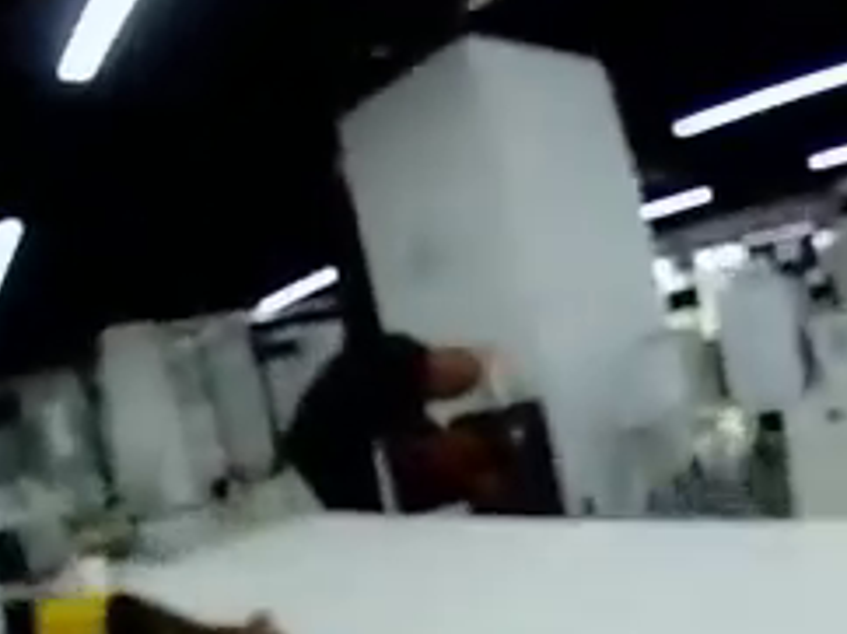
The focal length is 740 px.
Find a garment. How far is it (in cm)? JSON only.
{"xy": [369, 397], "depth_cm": 276.4}
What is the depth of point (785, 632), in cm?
69.2
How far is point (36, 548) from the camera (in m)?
5.02
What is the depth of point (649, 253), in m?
3.47
